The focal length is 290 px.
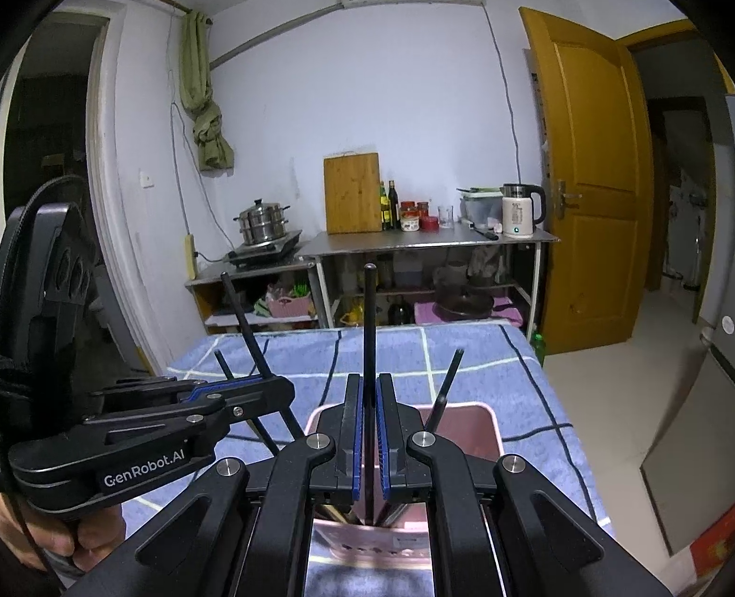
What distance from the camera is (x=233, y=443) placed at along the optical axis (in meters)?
0.35

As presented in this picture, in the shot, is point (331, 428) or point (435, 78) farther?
point (435, 78)

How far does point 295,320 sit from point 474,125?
1406 mm

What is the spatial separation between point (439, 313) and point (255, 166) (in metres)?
1.34

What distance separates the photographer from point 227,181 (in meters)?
1.55

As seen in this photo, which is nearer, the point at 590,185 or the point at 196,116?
the point at 590,185

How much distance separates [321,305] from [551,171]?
4.199ft

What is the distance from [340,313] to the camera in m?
1.57

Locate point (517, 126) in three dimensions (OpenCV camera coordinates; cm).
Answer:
(85.0, -98.6, 127.4)

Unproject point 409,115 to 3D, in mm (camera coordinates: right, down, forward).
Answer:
(228, -997, 1340)

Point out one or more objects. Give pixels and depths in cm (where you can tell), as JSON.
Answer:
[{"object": "yellow door", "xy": [590, 183], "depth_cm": 103.3}, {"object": "black chopstick", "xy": [369, 334]}, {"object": "steel counter", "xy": [429, 240], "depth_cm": 123.0}]

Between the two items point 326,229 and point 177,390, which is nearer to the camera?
point 177,390

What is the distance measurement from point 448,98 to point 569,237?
97.2 centimetres

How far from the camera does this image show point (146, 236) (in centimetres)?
103.3

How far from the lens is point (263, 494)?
0.06 meters

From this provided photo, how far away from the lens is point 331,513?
0.554 ft

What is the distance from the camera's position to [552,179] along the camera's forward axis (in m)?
1.07

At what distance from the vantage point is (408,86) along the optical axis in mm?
1270
